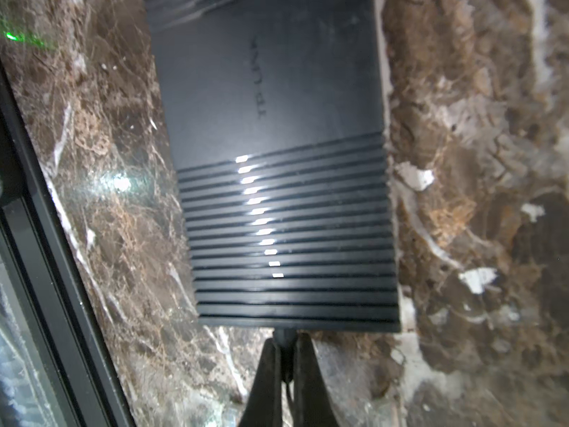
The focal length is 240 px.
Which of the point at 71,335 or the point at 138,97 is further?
the point at 71,335

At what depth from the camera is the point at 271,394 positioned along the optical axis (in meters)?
0.065

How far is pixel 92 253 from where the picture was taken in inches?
5.33

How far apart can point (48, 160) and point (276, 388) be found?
16.3 cm

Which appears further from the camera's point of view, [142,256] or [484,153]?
[142,256]

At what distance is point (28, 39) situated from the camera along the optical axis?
12.5 cm

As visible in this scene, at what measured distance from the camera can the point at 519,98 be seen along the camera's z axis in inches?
2.76

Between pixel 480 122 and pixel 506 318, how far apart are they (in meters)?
0.062

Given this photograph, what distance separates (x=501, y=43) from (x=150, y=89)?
0.130 meters

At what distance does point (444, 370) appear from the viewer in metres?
0.089

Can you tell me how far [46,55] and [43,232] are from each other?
90mm

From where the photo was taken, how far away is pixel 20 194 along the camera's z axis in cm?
14.2

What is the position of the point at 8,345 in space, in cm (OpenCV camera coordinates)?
(-18.5, 8.3, 16.5)

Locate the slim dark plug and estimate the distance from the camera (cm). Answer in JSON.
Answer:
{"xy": [282, 335], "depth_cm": 8.5}

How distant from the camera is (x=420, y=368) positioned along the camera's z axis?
0.298ft

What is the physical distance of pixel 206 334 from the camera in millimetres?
119

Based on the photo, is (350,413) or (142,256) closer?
(350,413)

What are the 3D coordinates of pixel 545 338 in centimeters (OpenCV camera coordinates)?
(8.6, 3.9, 7.8)
